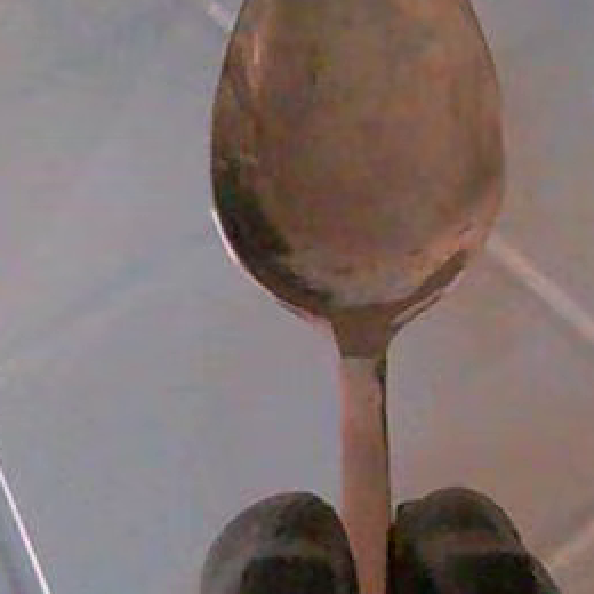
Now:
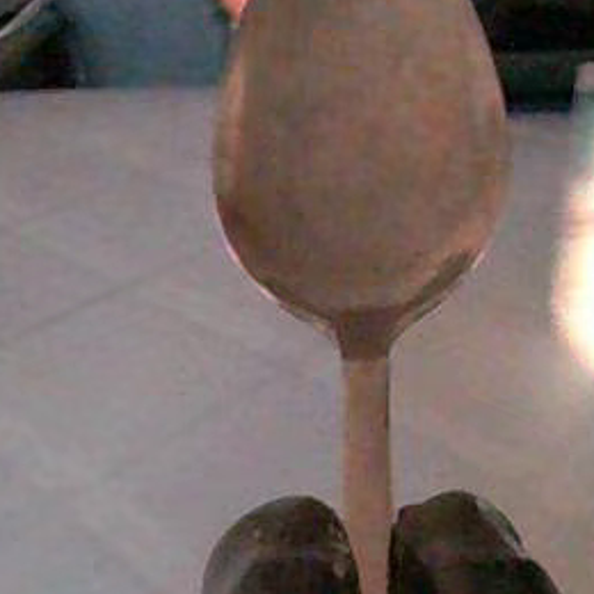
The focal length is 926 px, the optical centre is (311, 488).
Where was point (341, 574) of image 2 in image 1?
on the gripper
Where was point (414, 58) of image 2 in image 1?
moved
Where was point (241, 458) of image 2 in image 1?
[203, 344]
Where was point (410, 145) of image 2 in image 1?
moved
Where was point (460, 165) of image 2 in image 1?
moved
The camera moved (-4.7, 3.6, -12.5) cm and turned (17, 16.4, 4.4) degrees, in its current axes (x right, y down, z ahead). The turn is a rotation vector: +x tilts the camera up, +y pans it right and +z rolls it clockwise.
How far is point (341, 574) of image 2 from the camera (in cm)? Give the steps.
Match in image 1: it moves with the camera, so can't triangulate
Depth: about 7.7 cm
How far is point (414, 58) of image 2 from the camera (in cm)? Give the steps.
Match in image 1: it moved, so can't triangulate
Depth: about 11.8 cm
